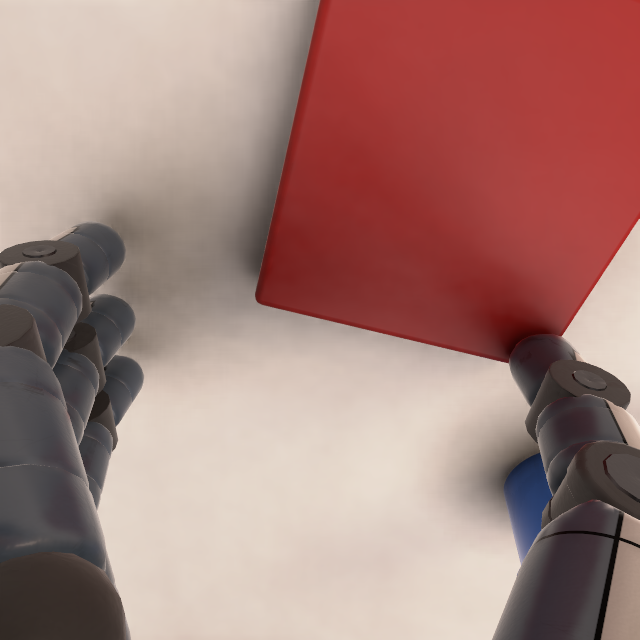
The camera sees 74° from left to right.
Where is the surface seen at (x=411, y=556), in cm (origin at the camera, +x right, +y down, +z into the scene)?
(4.8, 12.4, 22.3)

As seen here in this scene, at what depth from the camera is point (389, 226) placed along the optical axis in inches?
4.69

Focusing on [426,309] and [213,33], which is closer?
[213,33]

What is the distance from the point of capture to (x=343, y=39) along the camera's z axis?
97 millimetres

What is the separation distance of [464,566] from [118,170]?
245 millimetres

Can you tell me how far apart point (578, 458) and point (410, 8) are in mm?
102

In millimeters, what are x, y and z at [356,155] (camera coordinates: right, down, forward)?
(9, -42, 110)

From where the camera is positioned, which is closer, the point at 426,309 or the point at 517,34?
the point at 517,34

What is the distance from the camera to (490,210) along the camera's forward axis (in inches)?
4.61

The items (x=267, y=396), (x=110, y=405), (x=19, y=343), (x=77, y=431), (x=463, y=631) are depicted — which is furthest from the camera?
(x=463, y=631)

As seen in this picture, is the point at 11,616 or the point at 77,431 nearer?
the point at 11,616

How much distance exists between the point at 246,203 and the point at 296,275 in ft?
0.091

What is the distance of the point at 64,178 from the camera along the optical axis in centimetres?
12.7

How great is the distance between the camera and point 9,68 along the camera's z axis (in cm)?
11.3

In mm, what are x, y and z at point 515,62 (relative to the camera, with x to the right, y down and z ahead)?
(46, -60, 100)

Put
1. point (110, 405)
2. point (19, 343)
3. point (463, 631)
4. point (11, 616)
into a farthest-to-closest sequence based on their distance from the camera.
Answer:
point (463, 631) → point (110, 405) → point (19, 343) → point (11, 616)

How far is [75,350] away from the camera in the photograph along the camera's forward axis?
10.5 centimetres

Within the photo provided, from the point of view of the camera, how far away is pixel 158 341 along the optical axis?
0.512 feet

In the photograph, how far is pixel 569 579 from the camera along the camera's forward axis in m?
0.065

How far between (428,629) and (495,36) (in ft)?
0.995

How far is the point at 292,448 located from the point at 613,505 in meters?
0.127

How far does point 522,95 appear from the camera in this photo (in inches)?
4.06

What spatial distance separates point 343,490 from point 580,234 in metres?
0.143
